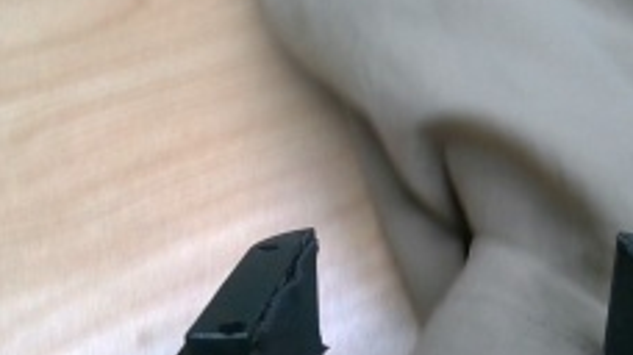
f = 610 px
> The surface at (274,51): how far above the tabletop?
Roughly 0.000 m.
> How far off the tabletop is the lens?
Roughly 0.126 m.
